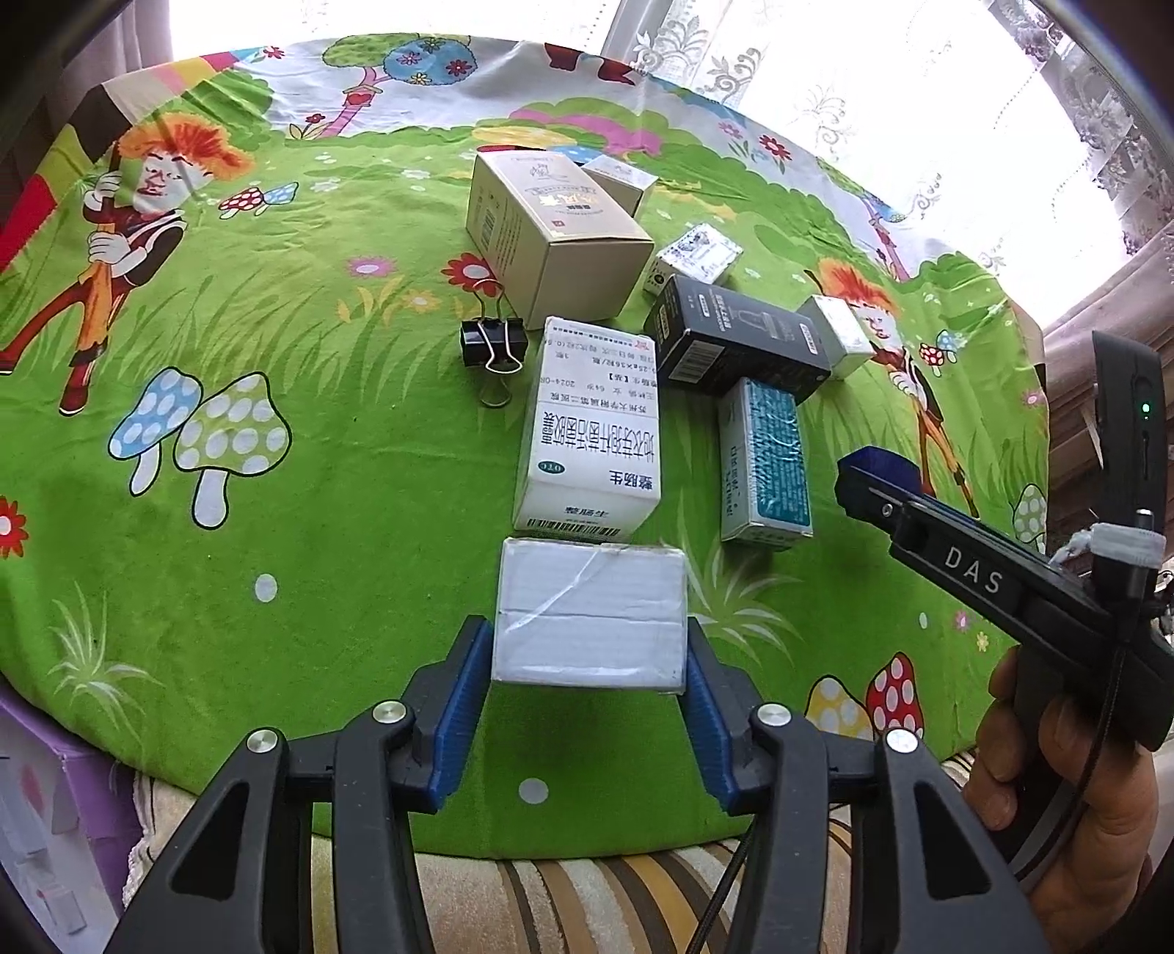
### Which way along the image's horizontal axis does the black rectangular box at (742, 346) need to go to meet the black binder clip? Reply with left or right.
left

### If the robot picked up the plain white rectangular carton at (591, 613) and set it down at the beige cardboard box at (558, 235), would the object move farther from the camera or closer to the camera?
farther

### Toward the plain white rectangular carton at (591, 613) in the image: is the black rectangular box at (742, 346) moved up or down?
down

### i need to know: does the plain white rectangular carton at (591, 613) go farther from the camera or closer to the camera when it's moved to the black binder clip?
farther

### If the beige cardboard box at (558, 235) stays put, which way does the black rectangular box at (742, 346) go to reach it, right or left?
left

### Is the plain white rectangular carton at (591, 613) slimmer than 0.07 m? (Y/N)
Y

